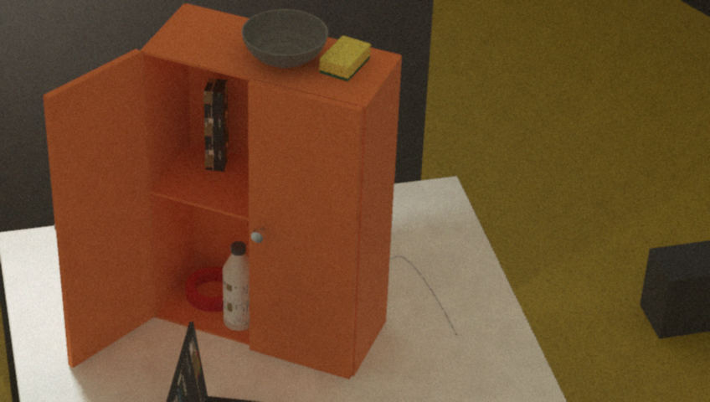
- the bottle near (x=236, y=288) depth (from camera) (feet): 11.1
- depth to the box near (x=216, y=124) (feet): 10.7
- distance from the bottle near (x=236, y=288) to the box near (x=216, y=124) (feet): 1.1
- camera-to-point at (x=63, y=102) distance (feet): 9.8
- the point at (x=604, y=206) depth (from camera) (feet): 16.9
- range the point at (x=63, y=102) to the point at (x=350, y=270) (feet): 2.0
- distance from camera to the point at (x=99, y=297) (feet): 10.9
